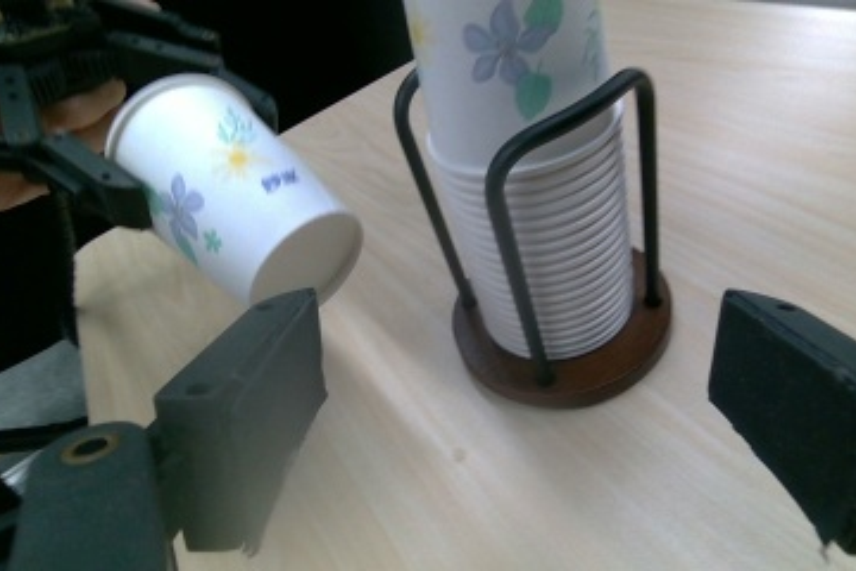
To fit around the cup located at (248, 215), the fingers should spread 54 mm.
The z-distance from the camera to the cup located at (248, 215) is 174 mm.
